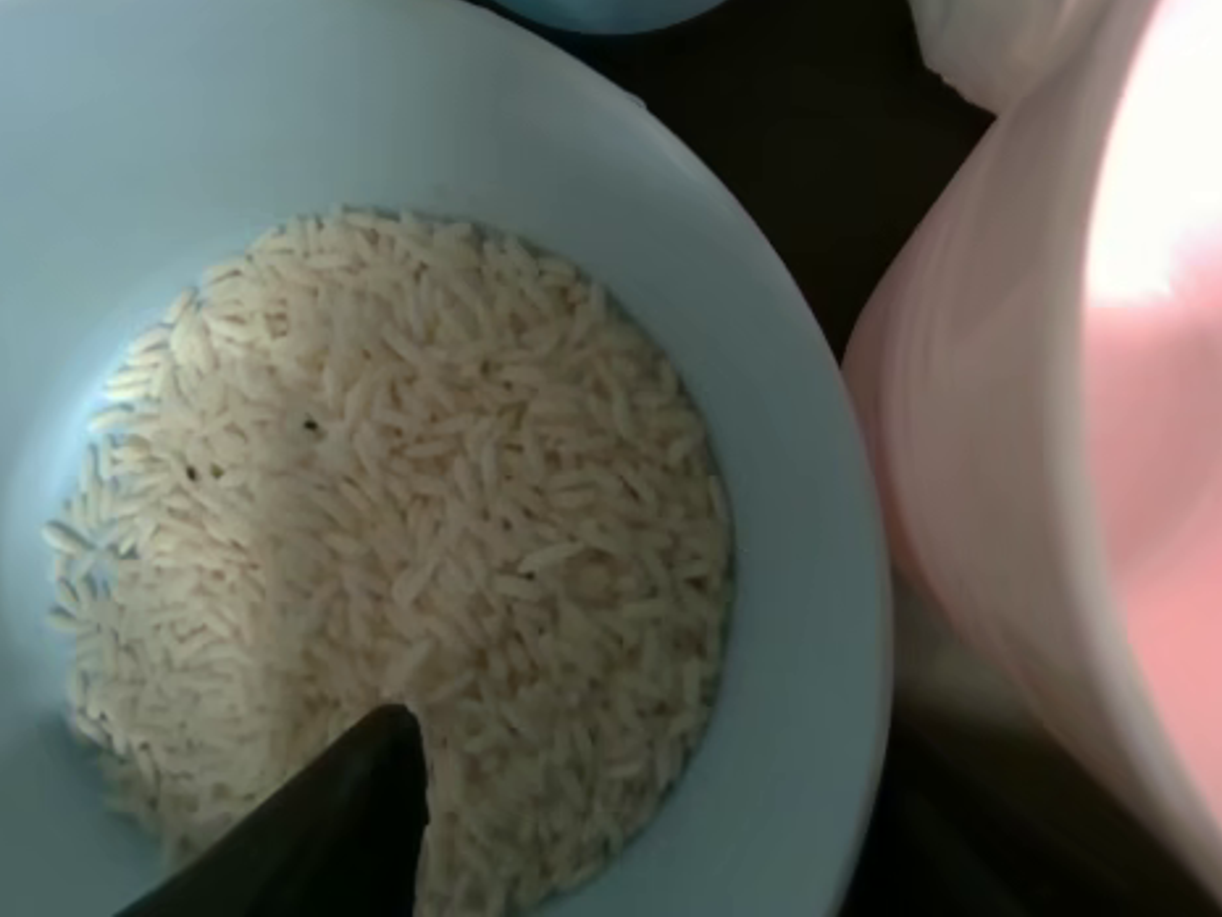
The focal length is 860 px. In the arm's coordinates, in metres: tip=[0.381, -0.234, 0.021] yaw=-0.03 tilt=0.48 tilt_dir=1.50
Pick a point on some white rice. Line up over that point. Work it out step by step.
White rice: at (413, 497)
Going straight down, the gripper lands at: (619, 716)
Gap right in the image ≈ -0.027 m
Gap up in the image ≈ 0.027 m
Image right, in the arm's axes = (cos(yaw), sin(yaw)) = (cos(-0.03), sin(-0.03)) = (1.000, -0.030)
Image up, in the arm's axes = (-sin(yaw), cos(yaw)) = (0.030, 1.000)
Move = gap right · image right + gap up · image up = -0.027 · (1.000, -0.030) + 0.027 · (0.030, 1.000) = (-0.026, 0.028) m
Goal = tip + move = (0.381, -0.234) + (-0.026, 0.028) = (0.355, -0.206) m
Distance to move = √((-0.026)² + 0.028²) = 0.038 m
Already lined up (within 0.02 m)? 0.038 ≥ 0.02, so no
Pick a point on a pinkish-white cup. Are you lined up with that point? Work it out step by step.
Pinkish-white cup: at (1199, 445)
Going straight down, the gripper lands at: (619, 716)
Gap right in the image ≈ 0.076 m
Gap up in the image ≈ 0.035 m
Image right, in the arm's axes = (cos(yaw), sin(yaw)) = (cos(-0.03), sin(-0.03)) = (1.000, -0.030)
Image up, in the arm's axes = (-sin(yaw), cos(yaw)) = (0.030, 1.000)
Move = gap right · image right + gap up · image up = 0.076 · (1.000, -0.030) + 0.035 · (0.030, 1.000) = (0.077, 0.033) m
Goal = tip + move = (0.381, -0.234) + (0.077, 0.033) = (0.458, -0.201) m
Distance to move = √(0.077² + 0.033²) = 0.084 m
Lined up (within 0.02 m)? 0.084 ≥ 0.02, so no
